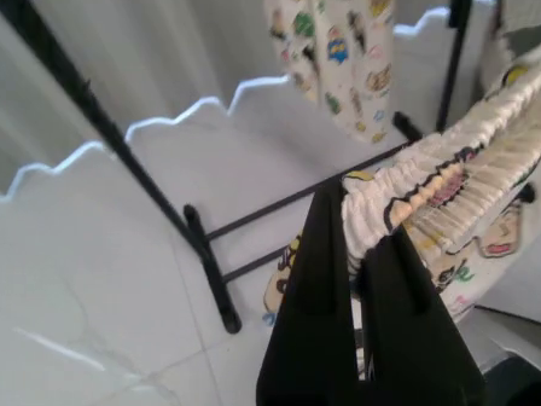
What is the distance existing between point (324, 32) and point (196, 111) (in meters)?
0.839

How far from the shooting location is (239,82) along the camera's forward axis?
1.391 m

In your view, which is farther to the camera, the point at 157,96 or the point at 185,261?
the point at 157,96

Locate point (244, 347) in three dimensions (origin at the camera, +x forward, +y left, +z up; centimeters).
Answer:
(91.6, 5.6, -33.5)

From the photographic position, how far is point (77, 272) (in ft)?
3.651

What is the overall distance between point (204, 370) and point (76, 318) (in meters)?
0.374

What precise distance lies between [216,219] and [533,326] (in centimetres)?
80.9

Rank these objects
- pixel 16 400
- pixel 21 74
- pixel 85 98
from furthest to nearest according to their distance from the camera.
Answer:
pixel 21 74
pixel 16 400
pixel 85 98

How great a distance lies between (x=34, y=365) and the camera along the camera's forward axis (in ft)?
3.234

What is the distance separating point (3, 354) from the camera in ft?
3.338

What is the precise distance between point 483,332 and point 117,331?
2.707 feet

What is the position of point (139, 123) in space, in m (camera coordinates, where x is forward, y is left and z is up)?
(1.386, 0.440, 0.270)

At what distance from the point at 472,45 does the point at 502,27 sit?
2.435 feet

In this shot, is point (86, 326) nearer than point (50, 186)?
Yes

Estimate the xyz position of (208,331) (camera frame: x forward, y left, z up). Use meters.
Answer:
(0.952, 0.144, -0.308)

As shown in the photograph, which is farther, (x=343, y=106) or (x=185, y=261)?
(x=185, y=261)

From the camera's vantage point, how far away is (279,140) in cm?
126.5

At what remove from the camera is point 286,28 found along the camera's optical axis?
0.701 m

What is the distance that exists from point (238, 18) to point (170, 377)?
102.4 cm

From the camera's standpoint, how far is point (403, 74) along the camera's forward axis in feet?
4.408

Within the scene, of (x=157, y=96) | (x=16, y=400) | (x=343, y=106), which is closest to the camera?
(x=343, y=106)

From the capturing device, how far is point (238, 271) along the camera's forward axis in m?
1.024

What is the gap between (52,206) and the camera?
1264 mm
